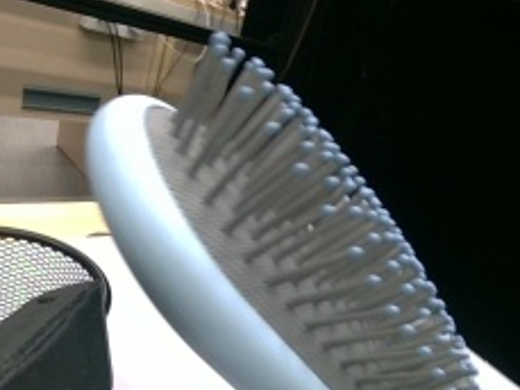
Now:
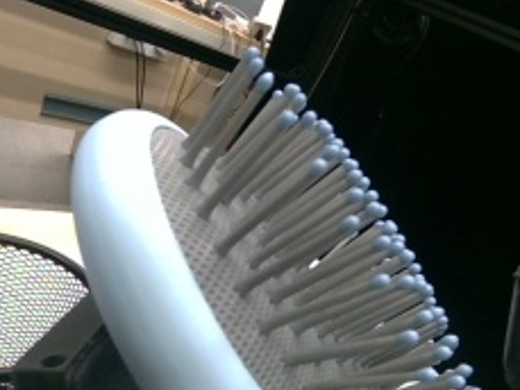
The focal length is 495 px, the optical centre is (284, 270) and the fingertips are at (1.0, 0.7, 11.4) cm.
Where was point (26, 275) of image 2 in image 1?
[27, 263]
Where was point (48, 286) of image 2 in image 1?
[50, 272]
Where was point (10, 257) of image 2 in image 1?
[10, 248]
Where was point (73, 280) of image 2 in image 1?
[73, 263]
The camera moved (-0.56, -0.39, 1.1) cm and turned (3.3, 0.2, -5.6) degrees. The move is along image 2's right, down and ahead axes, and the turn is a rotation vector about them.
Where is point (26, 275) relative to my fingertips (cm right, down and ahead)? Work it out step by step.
Same point in image 1: (27, 263)
Lens distortion: small
With the camera's turn undone = (27, 263) rotated by (-3.3, -0.2, 5.6) degrees = (25, 266)
Shift in y = 266 − 275 = -9 px, too small to triangulate
Depth by eye ≈ 22.5 cm
Right of the camera ≈ -11.9 cm
Down from the camera ≈ 0.2 cm
Offset = (right, down, depth) − fingertips = (-11.9, 0.2, 22.5) − (1.0, 0.7, 11.4) = (-12.9, -0.5, 11.1) cm
If I closed now, would that point be between the fingertips? no
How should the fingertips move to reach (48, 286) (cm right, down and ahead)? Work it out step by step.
Same point in image 1: (50, 272)
Lens distortion: small
With the camera's turn undone = (50, 272) rotated by (-3.3, -0.2, 5.6) degrees = (47, 278)
Shift in y = 278 − 286 = -8 px, too small to triangulate
Depth by eye ≈ 22.6 cm
Right of the camera = (x − centre x) × depth ÷ focal length = (48 − 284) × 22.6 ÷ 495 = -10.8 cm
Down from the camera = (y − centre y) × depth ÷ focal length = (286 − 270) × 22.6 ÷ 495 = 0.7 cm
Offset = (right, down, depth) − fingertips = (-10.8, 0.7, 22.6) − (1.0, 0.7, 11.4) = (-11.8, 0.0, 11.2) cm
If I closed now, would that point be between the fingertips? no
